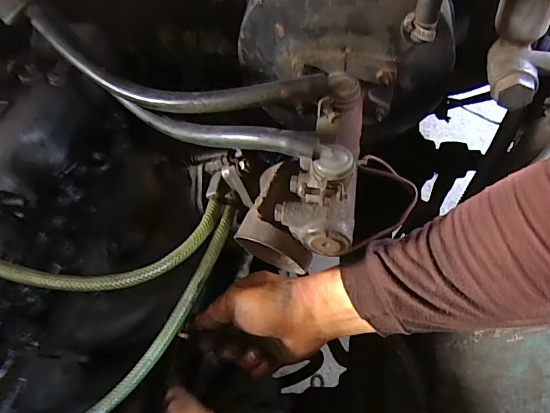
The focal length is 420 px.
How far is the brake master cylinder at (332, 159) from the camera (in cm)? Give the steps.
Opposite edges: (332, 73), (318, 254)
True size ≈ 14.4 cm
Size in pixels = √((332 - 318)² + (254 - 73)²) = 182 px
Distance = focal length × true size / size in pixels = 420 × 14.4 / 182 = 33.2 cm
